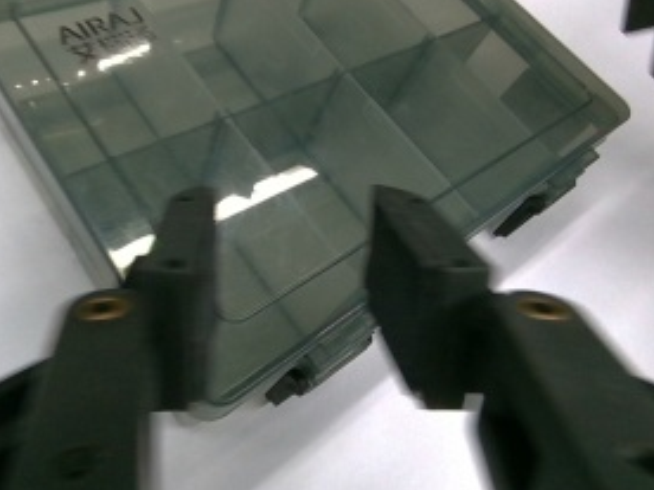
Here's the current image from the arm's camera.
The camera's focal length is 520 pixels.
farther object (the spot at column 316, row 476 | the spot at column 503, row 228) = the spot at column 503, row 228
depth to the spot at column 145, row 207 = 154 millimeters
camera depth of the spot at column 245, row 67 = 204 millimeters
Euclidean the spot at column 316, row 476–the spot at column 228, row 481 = 25 millimeters
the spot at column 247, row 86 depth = 206 millimeters
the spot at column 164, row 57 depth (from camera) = 149 millimeters
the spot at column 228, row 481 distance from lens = 137 millimeters
